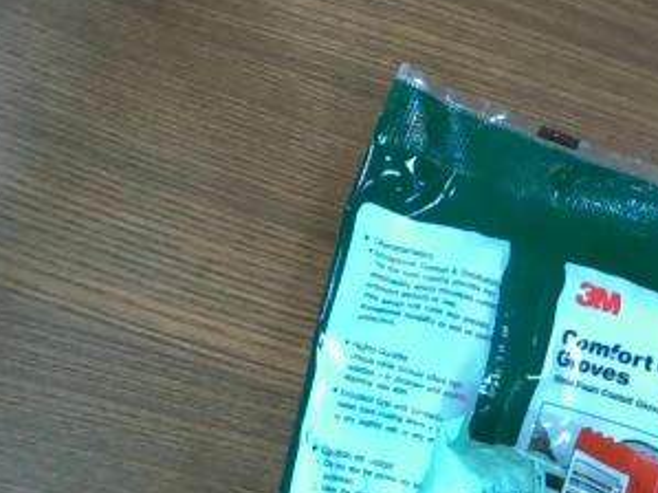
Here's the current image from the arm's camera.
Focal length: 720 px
What is the depth value of the spot at pixel (606, 430) (inches)? Answer in JSON.
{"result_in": 9.2}
Measure the straight-line distance from the spot at pixel (295, 100) to the spot at pixel (390, 285). (in inches) Answer in JSON.
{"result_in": 2.8}
Straight-line distance, the spot at pixel (278, 428) to the spot at pixel (606, 430) (inches)? Answer in JSON.
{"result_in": 4.2}
Are the camera and the spot at pixel (234, 276) separated by more than 20 inches? Answer in JSON.
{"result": false}
How far away does the spot at pixel (403, 289) sit from the point where this was shot (inches)? Answer in JSON.
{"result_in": 9.0}
depth from camera for the spot at pixel (390, 249)
(in inches) Answer in JSON.
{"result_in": 9.1}
